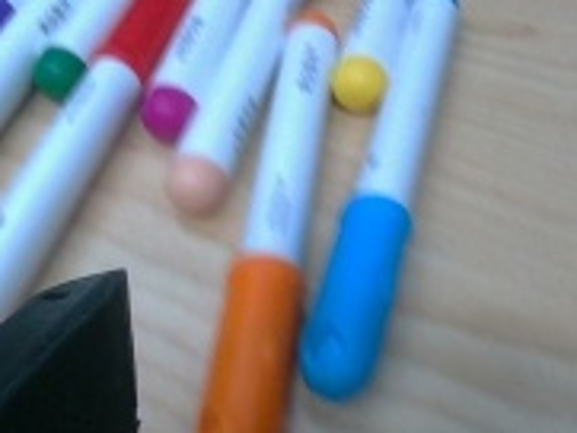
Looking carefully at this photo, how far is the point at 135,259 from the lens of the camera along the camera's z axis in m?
0.172

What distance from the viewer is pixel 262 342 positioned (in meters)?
0.140

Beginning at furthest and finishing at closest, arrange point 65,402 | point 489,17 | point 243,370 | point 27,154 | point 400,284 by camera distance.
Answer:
point 489,17 > point 27,154 > point 400,284 > point 243,370 > point 65,402

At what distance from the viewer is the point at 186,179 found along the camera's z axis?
171mm

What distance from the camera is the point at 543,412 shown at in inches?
5.64

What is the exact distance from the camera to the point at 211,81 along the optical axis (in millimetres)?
192

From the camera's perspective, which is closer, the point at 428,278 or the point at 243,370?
the point at 243,370

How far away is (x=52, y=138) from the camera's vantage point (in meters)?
0.178

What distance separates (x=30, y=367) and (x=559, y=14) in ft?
0.681

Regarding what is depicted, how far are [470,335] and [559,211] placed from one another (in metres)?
0.045

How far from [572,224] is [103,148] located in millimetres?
122

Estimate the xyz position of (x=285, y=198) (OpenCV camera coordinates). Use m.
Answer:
(0.000, -0.004, 0.163)

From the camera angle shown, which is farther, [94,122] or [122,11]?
[122,11]

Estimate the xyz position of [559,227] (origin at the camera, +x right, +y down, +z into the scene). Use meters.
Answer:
(0.069, 0.003, 0.173)

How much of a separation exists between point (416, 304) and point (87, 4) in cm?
13.0

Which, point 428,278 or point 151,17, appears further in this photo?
point 151,17

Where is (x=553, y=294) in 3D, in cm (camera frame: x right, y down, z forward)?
(6.3, 1.9, 16.1)

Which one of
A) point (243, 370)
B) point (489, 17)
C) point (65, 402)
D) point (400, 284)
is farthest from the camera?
point (489, 17)

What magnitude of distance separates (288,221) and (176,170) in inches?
1.29

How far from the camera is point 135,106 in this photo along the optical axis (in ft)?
0.636

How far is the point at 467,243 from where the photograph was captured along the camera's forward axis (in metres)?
0.171

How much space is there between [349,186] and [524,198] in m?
0.046

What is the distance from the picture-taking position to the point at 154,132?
0.189 m
